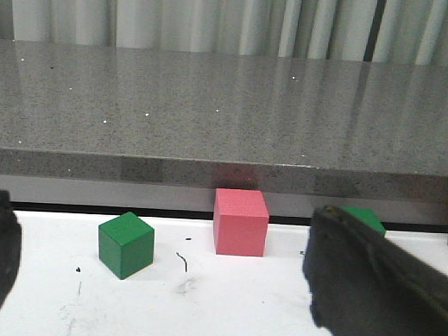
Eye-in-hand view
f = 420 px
Report the depth value at the pink block at (242,217). (Unit: cm) 50.9 centimeters
For a two-finger grasp, how wide is the green cube at (126,238)? (Unit: cm) 7.4 centimeters
need width of the pink block at (242,217)
(Unit: cm) 6.8 centimeters
Could you work out the distance between the green cube at (126,238) and the pink block at (242,217)? (Unit: cm) 14.0 centimeters
